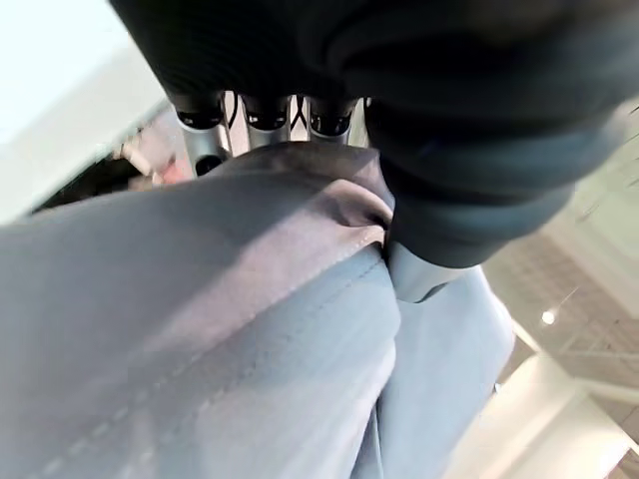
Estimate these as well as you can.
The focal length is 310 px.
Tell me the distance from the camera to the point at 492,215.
Approximately 2.8 inches.

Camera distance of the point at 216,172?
Looks like 4.5 inches.

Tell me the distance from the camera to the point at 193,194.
Estimated at 3.8 inches.

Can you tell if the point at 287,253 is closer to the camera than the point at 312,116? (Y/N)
Y

